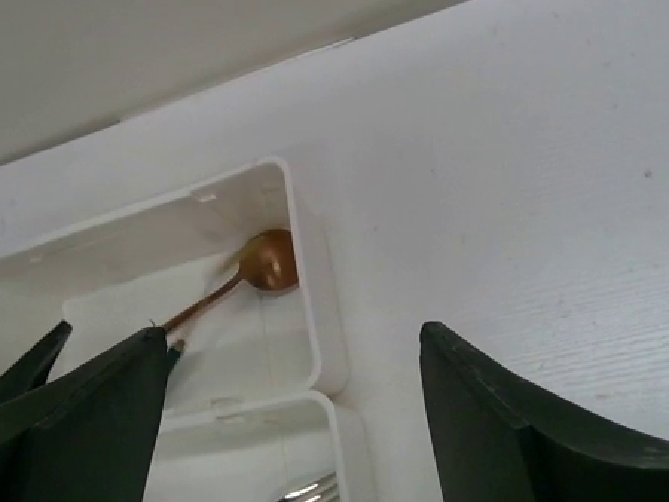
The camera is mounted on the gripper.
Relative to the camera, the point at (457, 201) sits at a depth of 404 mm.
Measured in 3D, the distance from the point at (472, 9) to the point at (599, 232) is 196 mm.
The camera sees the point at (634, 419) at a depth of 331 mm.
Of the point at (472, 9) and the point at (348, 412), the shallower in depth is the point at (348, 412).
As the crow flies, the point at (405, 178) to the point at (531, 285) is 115 mm.
